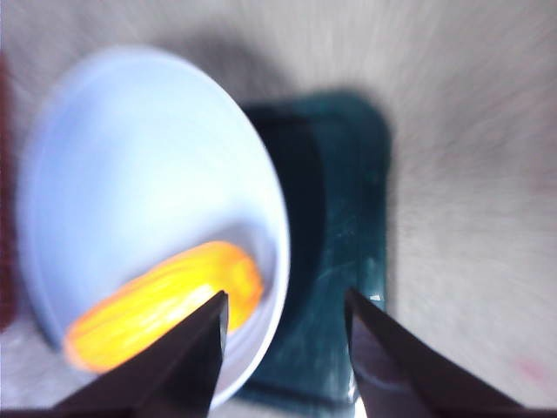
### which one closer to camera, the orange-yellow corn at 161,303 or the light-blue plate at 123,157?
orange-yellow corn

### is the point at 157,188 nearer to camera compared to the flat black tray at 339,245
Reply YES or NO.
NO

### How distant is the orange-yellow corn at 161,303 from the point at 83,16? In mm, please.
219

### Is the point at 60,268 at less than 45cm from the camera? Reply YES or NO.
YES

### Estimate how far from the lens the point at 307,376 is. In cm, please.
20

